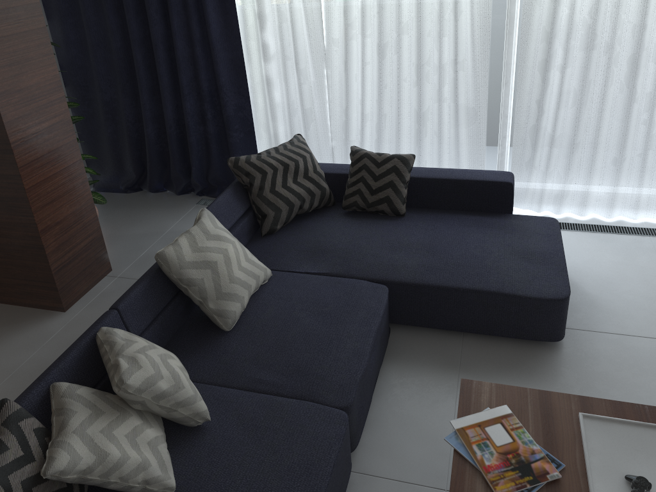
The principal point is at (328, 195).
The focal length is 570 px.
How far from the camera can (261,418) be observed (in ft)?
6.77

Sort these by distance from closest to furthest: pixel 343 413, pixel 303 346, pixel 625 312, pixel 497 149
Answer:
1. pixel 343 413
2. pixel 303 346
3. pixel 625 312
4. pixel 497 149

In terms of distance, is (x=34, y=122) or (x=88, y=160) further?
(x=88, y=160)

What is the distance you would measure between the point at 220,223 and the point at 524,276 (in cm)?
152

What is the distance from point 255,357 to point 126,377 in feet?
2.08

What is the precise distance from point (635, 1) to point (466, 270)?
1.91 m

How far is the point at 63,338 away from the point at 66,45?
95.9 inches

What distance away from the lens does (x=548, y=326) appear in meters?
2.69

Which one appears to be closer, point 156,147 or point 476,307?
point 476,307

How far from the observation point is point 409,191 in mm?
3513

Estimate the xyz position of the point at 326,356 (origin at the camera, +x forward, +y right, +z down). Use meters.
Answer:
(2.34, -0.01, 0.66)

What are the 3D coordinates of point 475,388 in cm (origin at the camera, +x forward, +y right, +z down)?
(208, 54, 71)

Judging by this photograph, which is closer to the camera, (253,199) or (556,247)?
(556,247)

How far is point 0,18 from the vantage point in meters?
2.75

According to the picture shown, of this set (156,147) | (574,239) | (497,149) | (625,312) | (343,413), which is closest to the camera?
(343,413)

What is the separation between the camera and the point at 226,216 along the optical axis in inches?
122

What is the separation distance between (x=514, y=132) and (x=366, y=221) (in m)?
1.25

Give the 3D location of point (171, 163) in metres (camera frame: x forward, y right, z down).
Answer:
(4.59, -1.27, -0.26)

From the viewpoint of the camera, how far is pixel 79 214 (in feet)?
11.0

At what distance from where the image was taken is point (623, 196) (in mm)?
3785

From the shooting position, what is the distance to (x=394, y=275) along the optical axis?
2848 mm

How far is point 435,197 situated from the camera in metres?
3.48

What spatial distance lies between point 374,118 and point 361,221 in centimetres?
104
